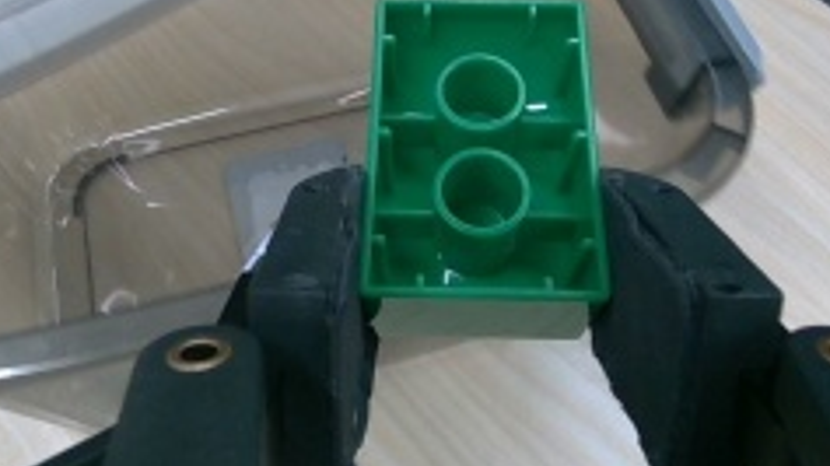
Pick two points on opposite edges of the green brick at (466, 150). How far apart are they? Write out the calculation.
Physical size ~ 2.8 cm
Opposite edges: (369, 150), (597, 150)
Size in pixels = 597 - 369 = 228 px
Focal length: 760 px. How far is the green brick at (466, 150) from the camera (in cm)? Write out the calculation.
Distance = focal length * physical size / size in pixels = 760 * 2.8 / 228 = 9.3 cm
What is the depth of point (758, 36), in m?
0.38
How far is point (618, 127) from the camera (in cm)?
24.9
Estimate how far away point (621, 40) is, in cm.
23.9
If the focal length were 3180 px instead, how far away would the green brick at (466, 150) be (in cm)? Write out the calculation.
Distance = focal length * physical size / size in pixels = 3180 * 2.8 / 228 = 39.1 cm
